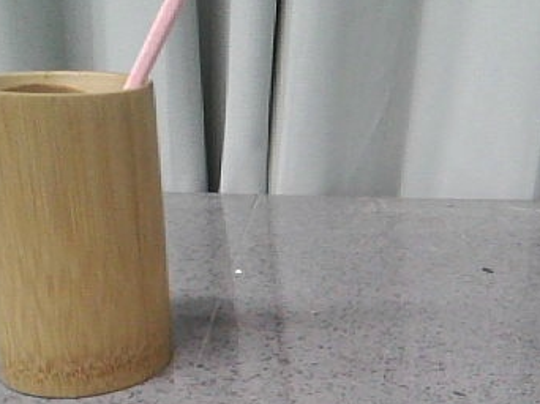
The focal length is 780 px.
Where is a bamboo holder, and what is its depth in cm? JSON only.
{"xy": [59, 157], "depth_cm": 29.6}
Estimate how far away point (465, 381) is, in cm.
36.5
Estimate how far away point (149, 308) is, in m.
0.342
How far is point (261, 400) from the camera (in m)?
0.342
